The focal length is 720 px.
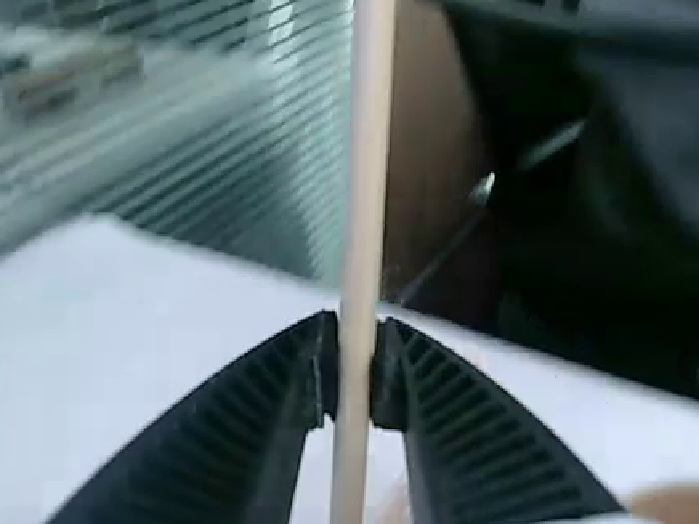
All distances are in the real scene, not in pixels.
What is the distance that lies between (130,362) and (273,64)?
0.576 metres

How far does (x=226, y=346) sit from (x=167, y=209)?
1.325 ft

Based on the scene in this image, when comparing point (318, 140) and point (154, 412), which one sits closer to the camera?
point (154, 412)

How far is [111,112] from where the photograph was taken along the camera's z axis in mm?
852

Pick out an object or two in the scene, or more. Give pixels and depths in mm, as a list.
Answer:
- upright chopstick [372,80]: 114 mm

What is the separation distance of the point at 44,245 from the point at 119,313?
0.161m

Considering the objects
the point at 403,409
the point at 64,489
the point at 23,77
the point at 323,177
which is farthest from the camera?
the point at 323,177

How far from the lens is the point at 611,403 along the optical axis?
49.5 centimetres

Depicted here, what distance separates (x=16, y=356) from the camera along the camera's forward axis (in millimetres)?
603

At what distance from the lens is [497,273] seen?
38.21 inches

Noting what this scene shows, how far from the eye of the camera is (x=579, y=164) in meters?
0.824

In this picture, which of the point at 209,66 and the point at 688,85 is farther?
the point at 209,66

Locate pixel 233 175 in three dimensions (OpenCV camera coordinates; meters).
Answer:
(-0.162, -0.121, 1.014)

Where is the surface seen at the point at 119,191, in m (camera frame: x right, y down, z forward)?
(-0.273, -0.085, 0.876)

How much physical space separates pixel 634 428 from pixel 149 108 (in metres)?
0.668

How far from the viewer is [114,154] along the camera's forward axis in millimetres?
865

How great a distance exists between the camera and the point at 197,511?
0.089 m

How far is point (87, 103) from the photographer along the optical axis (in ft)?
2.711
